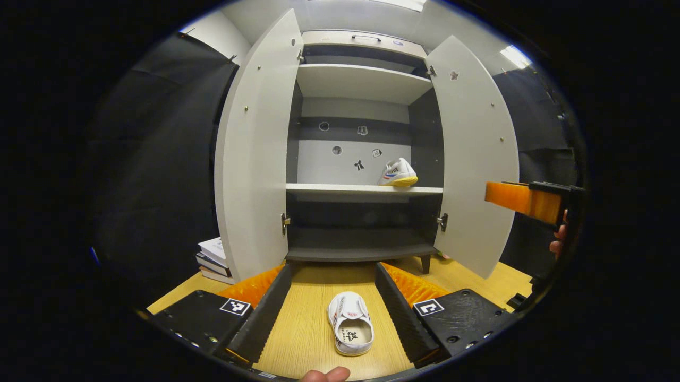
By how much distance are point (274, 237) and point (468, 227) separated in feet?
1.46

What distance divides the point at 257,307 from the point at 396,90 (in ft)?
2.41

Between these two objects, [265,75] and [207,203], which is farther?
[207,203]

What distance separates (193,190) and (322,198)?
0.66 metres

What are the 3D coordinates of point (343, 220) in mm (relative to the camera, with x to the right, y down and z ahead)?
(22, 123, 660)

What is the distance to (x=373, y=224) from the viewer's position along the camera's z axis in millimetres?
669

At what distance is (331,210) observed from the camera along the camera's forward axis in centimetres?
65.1

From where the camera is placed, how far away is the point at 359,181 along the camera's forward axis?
68.4 cm

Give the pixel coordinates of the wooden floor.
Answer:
(303, 339)

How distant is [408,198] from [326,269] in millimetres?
444

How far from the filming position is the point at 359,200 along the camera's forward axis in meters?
0.65

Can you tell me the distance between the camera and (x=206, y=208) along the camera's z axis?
2.280 ft

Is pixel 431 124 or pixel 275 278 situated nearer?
pixel 275 278

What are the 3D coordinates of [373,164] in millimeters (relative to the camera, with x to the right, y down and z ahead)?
(144, -133, 674)

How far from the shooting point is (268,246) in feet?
0.98

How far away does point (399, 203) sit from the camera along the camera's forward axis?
26.03 inches

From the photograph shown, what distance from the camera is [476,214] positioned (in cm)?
28.8
